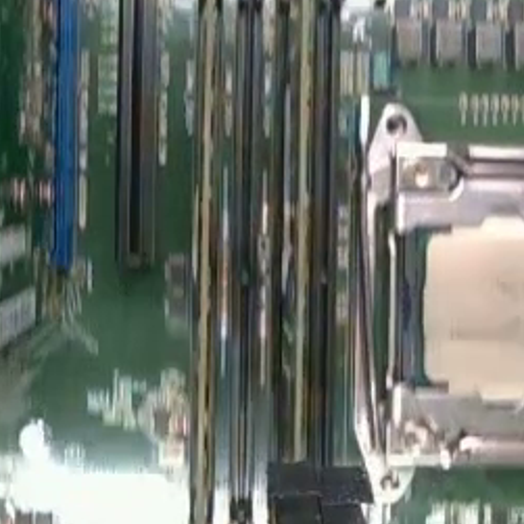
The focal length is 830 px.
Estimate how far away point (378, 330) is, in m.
0.215
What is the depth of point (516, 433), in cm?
21.5
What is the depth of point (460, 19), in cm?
21.9
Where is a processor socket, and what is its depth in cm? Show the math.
Location: (499, 355)
Edges: (498, 464), (505, 149)
Size in the image = sqrt((505 - 498)**2 + (464 - 149)**2) = 315 px
Actual size ~ 8.3 cm
Distance = focal length * actual size / size in the image = 830 * 8.3 / 315 = 21.9 cm
